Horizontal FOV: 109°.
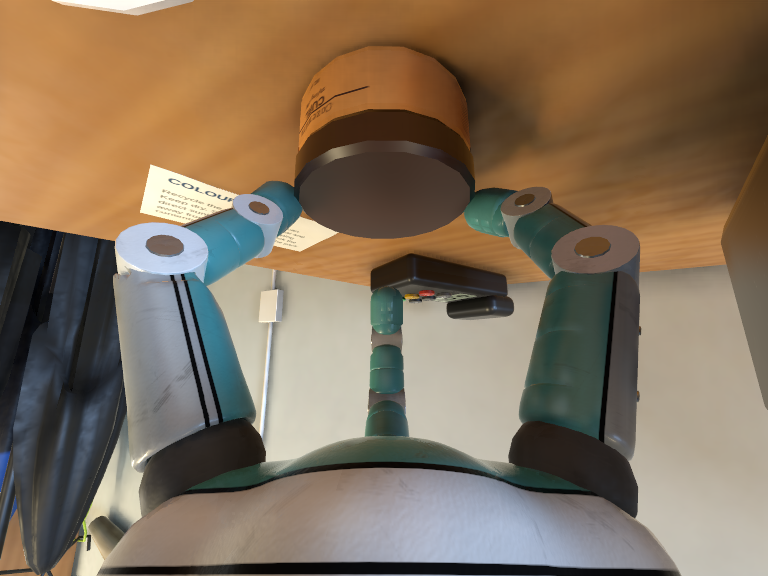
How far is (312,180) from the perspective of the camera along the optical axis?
96 millimetres

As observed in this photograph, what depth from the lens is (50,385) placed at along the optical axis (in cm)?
62.5

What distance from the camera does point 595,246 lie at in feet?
0.22

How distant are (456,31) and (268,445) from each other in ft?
2.49

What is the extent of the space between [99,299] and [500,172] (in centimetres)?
96.2

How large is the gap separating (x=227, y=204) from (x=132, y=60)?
100mm

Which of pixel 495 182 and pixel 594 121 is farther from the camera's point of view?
pixel 495 182

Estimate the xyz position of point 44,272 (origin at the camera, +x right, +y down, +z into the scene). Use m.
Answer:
(-0.987, -0.045, 0.795)

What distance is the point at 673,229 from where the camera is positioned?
0.784 feet

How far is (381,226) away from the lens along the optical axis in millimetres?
134

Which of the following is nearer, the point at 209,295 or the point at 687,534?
the point at 209,295

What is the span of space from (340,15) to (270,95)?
0.04 meters

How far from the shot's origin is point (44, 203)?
188mm

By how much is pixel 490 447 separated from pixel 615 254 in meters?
0.47

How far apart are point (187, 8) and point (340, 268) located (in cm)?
28.0

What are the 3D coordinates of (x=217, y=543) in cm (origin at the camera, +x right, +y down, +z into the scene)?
(-1.8, 2.8, 3.0)

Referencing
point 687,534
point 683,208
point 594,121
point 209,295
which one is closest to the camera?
point 209,295

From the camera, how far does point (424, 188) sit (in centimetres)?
10.1

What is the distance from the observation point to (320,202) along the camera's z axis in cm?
11.1

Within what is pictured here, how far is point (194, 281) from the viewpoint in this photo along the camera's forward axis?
6.4 cm

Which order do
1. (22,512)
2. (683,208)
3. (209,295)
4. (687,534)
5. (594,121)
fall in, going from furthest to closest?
1. (22,512)
2. (687,534)
3. (683,208)
4. (594,121)
5. (209,295)

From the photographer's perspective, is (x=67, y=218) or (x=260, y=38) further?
(x=67, y=218)

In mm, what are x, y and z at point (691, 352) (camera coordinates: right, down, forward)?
(404, 85, 359)
